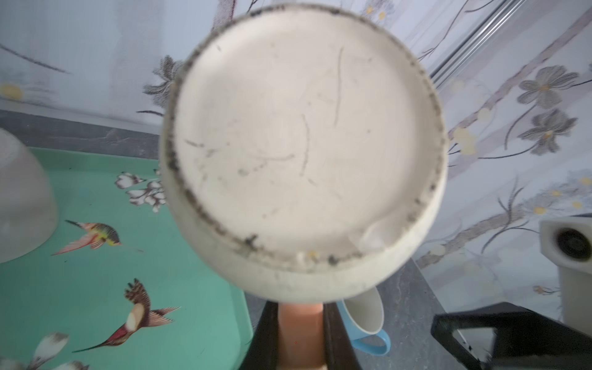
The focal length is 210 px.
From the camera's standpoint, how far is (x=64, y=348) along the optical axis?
185 mm

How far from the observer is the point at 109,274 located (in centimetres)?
22.9

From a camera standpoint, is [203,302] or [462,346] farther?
[203,302]

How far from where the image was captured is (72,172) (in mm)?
266

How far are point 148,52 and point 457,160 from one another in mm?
816

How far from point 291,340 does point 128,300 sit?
0.839ft

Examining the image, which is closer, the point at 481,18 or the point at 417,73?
the point at 417,73

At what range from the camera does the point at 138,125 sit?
38.5cm

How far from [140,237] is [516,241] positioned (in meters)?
0.848

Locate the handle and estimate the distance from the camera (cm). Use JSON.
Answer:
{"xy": [299, 333], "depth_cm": 6.8}

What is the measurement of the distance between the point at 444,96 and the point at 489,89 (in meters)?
0.111

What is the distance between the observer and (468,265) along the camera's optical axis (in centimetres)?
63.2

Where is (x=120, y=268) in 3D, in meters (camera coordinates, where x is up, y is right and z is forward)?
(-0.092, -0.210, 0.237)

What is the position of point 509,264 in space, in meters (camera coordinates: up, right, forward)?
(-0.212, 0.570, 0.569)

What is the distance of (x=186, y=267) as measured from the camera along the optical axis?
0.276 meters

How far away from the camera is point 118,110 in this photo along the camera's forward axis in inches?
14.46

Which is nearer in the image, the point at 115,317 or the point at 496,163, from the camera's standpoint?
the point at 115,317

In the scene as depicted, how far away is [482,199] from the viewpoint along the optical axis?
0.611 m
